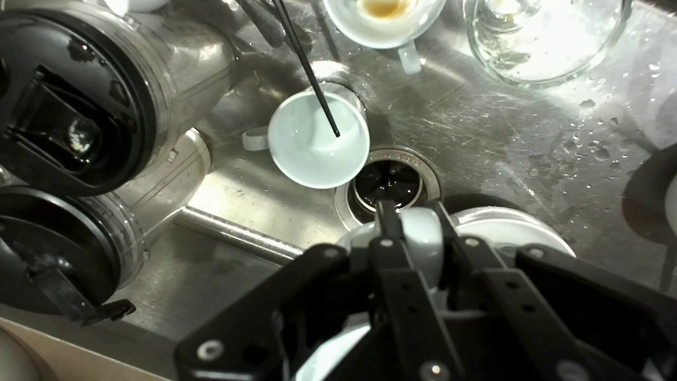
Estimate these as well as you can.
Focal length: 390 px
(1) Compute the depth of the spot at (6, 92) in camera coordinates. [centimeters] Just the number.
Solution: 18.9
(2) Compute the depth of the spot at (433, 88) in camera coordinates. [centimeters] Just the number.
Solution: 36.6
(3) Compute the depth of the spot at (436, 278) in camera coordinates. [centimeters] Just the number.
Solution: 14.1
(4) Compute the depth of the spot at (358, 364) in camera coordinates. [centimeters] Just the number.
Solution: 8.2
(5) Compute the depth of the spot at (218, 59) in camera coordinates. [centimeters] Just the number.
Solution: 32.8
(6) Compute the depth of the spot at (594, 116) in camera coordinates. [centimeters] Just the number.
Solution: 35.4
